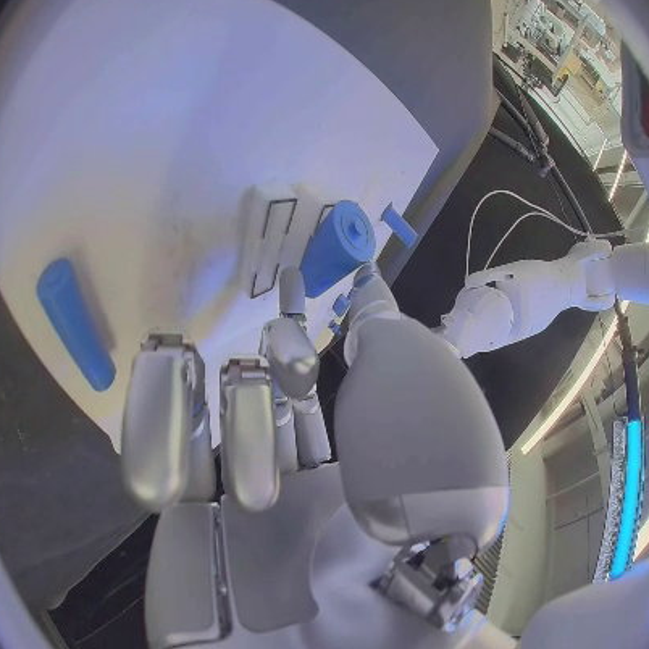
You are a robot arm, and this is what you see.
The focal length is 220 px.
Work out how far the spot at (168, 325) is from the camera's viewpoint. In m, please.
Depth: 0.10 meters.
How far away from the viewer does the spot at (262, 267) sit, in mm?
I'd say 122 millimeters.
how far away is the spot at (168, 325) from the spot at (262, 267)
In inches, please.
Best guess: 2 inches.
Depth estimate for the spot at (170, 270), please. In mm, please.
Roughly 86 millimeters.
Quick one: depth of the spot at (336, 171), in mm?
Looks like 132 millimeters.
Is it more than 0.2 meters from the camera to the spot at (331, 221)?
no
